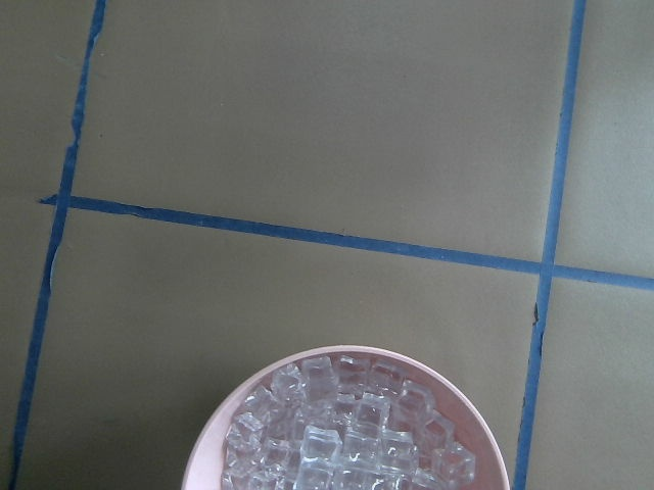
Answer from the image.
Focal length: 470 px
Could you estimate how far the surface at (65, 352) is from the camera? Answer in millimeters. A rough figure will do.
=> 383 mm
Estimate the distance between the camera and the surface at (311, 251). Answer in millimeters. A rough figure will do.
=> 391 mm
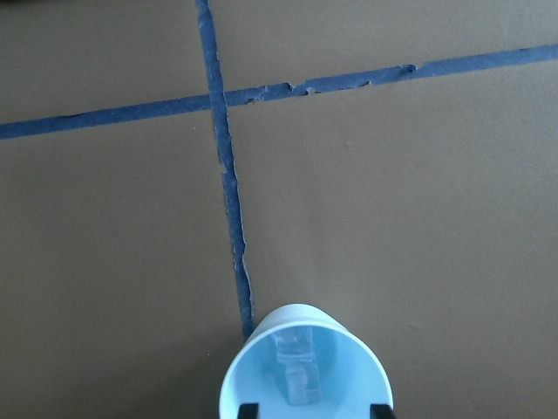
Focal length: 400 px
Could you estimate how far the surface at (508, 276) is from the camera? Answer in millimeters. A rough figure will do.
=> 260 mm
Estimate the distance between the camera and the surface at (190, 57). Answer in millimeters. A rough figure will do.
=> 260 mm
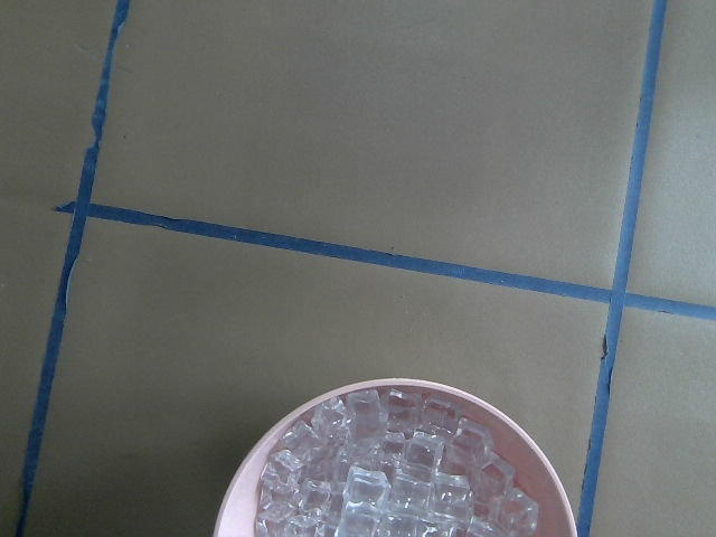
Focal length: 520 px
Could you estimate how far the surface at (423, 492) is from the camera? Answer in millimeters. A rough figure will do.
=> 325 mm
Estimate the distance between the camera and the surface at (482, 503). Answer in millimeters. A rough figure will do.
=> 328 mm
